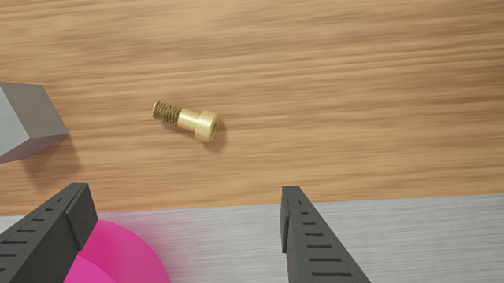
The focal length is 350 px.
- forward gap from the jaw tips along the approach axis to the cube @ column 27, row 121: 8.6 centimetres
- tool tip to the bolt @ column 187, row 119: 9.6 centimetres
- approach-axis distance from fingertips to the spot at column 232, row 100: 11.0 centimetres
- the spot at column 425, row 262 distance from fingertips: 17.2 centimetres
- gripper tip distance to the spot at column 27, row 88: 16.0 centimetres
